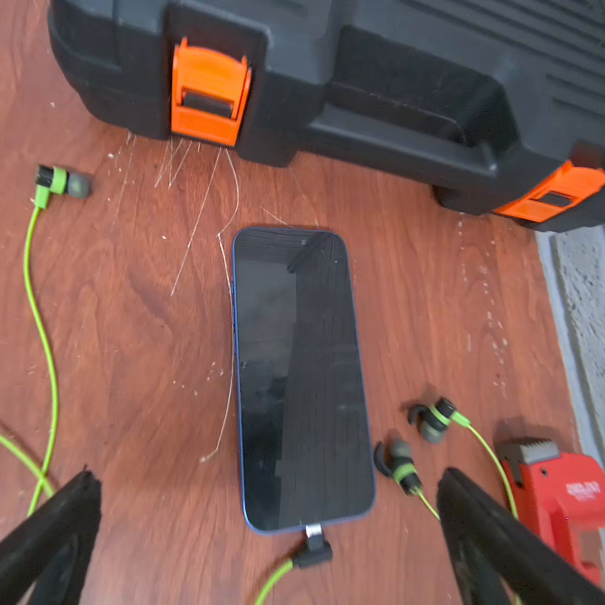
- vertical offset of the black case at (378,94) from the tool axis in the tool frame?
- Up: 9.8 cm.
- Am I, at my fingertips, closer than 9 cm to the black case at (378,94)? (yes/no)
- No.
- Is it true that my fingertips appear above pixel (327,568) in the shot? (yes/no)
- Yes.
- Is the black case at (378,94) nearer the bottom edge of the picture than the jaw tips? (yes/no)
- No.
